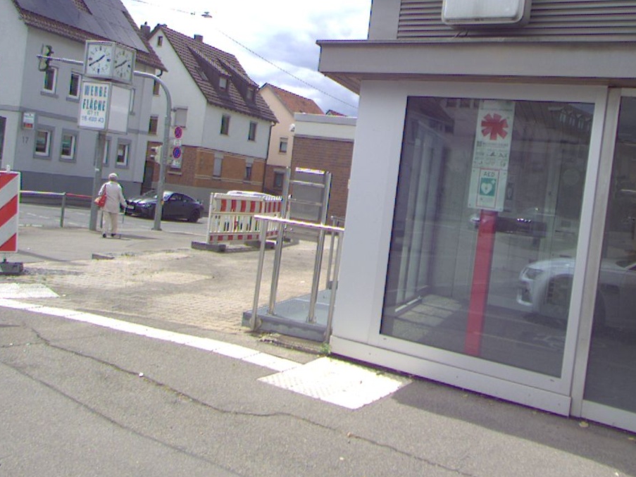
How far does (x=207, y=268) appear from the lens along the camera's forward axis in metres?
11.7

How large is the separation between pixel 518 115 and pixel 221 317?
3.84 metres

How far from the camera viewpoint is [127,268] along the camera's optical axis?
10851 millimetres

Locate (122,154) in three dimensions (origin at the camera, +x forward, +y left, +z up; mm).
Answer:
(43532, 11802, 4941)

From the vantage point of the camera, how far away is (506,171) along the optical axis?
205 inches

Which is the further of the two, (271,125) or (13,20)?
(271,125)

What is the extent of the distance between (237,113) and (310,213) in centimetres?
4522

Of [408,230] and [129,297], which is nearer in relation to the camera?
[408,230]

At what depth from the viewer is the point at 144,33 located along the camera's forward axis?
50.6 meters

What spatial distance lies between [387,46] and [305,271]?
291 inches

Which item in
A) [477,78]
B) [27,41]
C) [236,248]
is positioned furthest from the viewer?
[27,41]

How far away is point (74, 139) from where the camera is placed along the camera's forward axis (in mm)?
38431

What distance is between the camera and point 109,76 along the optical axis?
2004 centimetres

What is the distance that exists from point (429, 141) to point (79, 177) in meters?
32.8

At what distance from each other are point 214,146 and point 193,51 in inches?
276

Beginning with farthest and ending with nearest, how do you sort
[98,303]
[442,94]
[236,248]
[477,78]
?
[236,248] > [98,303] > [442,94] > [477,78]

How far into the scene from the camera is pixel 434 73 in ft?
16.8

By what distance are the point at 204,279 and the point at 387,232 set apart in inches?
203

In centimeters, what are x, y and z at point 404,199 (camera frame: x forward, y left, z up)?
(570, -72, 32)

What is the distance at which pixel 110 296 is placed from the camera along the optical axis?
8.35 m

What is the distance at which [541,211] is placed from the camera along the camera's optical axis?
4.99m

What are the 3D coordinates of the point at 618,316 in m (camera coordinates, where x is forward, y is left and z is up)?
(9.71, -4.33, -1.08)

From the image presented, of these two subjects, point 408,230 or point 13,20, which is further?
point 13,20
